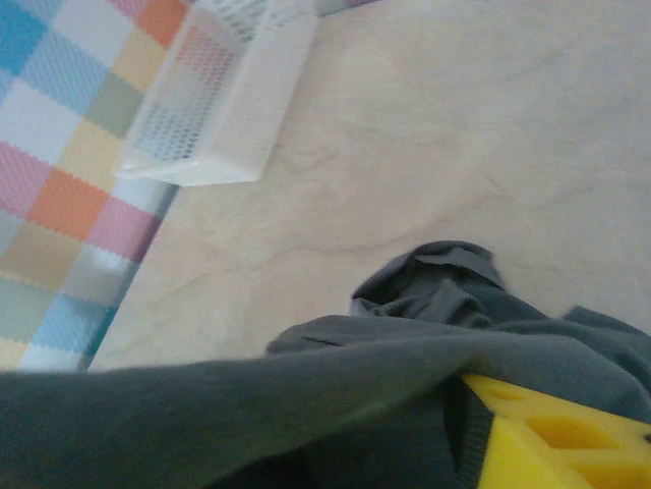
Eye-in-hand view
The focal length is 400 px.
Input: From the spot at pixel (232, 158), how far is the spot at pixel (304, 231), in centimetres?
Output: 13 cm
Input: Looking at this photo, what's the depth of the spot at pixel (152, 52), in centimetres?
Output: 66 cm
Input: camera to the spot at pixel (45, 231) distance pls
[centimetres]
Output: 60 cm
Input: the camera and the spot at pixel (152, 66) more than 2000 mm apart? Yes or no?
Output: No
